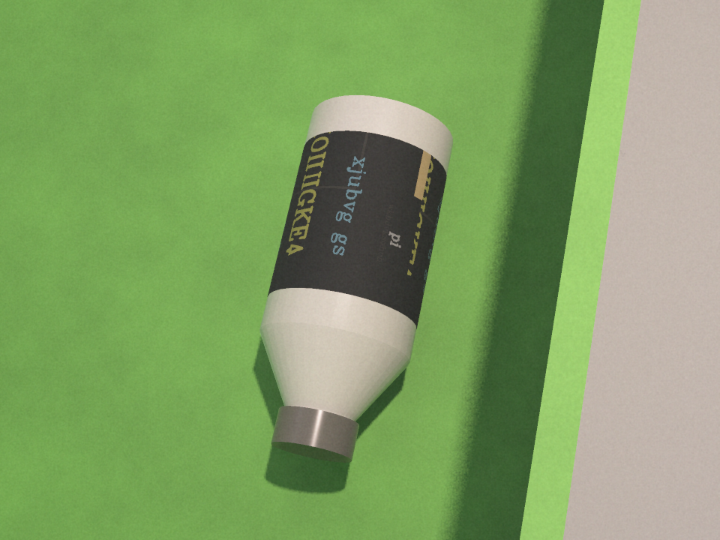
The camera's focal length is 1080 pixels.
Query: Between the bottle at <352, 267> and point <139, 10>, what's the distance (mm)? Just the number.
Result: 195
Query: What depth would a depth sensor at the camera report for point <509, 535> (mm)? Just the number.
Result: 399
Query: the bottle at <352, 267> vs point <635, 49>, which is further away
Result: point <635, 49>
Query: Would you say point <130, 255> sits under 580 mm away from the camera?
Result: Yes
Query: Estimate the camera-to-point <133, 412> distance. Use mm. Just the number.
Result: 435
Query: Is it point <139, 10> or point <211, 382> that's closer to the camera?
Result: point <211, 382>
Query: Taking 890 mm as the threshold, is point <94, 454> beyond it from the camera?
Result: No
